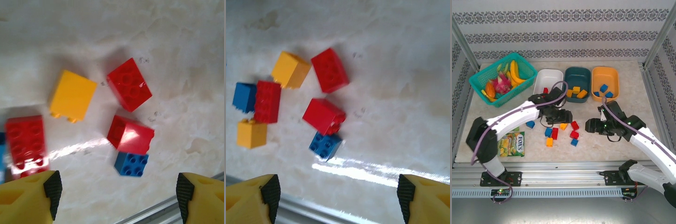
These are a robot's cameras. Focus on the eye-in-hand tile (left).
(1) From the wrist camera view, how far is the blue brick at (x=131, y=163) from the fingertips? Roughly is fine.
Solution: My estimate: 12 cm.
